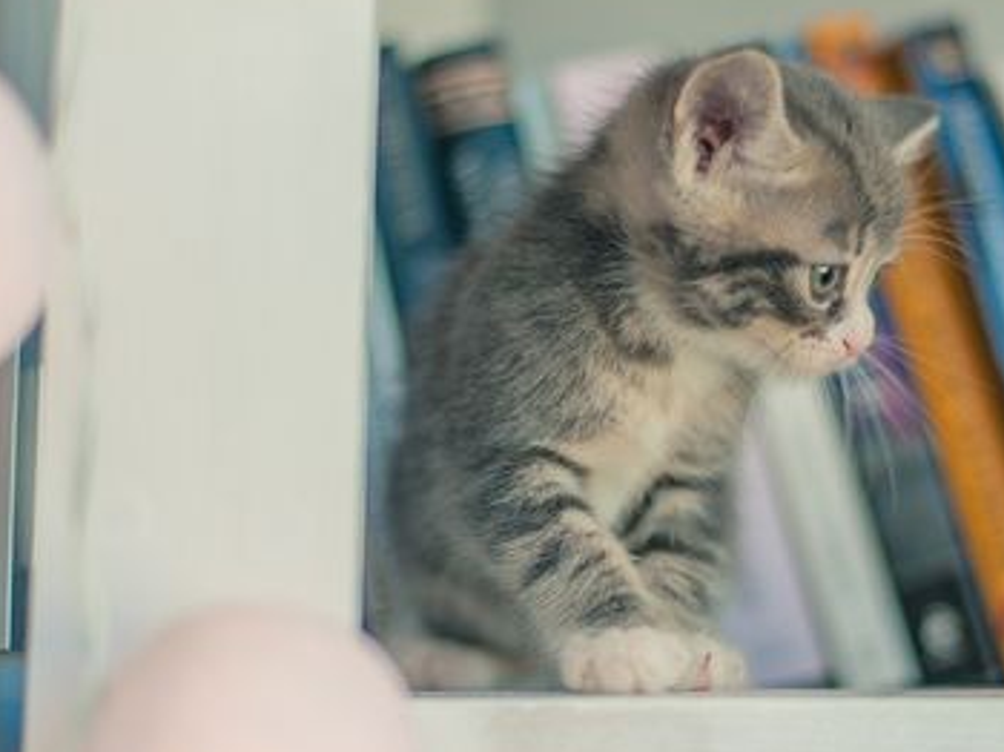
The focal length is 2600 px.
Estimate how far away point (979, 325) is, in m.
0.765
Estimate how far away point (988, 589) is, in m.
0.756
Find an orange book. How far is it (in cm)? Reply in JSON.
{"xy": [968, 406], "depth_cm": 76.2}
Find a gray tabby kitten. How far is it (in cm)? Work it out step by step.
Pixel: (635, 377)
Edges: (428, 687), (813, 73)
Size in the image = sqrt((813 - 428)^2 + (687 - 73)^2) = 725 px
Physical size: about 18.8 cm
Distance from the camera = focal length * physical size / size in the image = 2600 * 18.8 / 725 = 67.4 cm
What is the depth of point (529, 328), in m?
0.677
